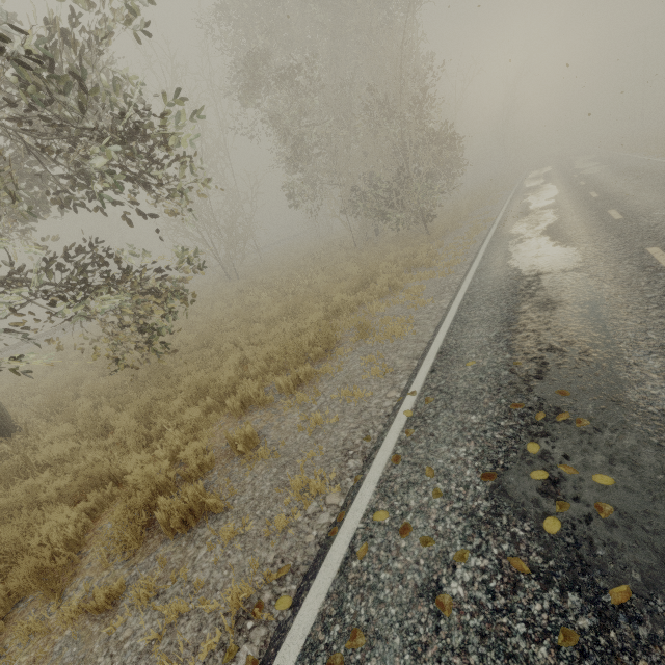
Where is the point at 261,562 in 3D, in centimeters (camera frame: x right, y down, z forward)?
(-70, 227, 328)

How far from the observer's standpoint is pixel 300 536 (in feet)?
11.2

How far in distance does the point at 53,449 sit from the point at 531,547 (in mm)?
7634

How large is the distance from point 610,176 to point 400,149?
36.1ft

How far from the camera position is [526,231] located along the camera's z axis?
462 inches

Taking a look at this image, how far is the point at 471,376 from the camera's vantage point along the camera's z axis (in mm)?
4754

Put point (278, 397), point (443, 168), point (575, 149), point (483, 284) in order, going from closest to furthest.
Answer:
1. point (278, 397)
2. point (483, 284)
3. point (443, 168)
4. point (575, 149)

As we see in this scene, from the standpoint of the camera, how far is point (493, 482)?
3090 mm

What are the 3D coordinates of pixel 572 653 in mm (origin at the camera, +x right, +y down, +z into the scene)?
(1382, 1849, 1918)

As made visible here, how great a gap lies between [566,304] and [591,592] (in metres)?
4.87

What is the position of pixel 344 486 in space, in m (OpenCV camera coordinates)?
(0.14, 1.77, 3.81)

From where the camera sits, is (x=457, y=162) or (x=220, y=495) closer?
(x=220, y=495)

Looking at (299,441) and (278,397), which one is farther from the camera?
(278,397)

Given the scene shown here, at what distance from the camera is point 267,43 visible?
14945mm

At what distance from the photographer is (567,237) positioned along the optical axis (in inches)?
371

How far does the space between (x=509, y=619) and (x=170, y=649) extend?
8.88 feet

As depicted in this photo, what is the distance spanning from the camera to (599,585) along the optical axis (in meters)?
2.16

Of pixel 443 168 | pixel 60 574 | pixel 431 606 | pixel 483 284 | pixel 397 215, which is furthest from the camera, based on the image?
pixel 443 168

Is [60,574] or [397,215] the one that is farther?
[397,215]

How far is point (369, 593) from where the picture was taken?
8.43 feet

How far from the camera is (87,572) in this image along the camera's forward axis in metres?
3.81
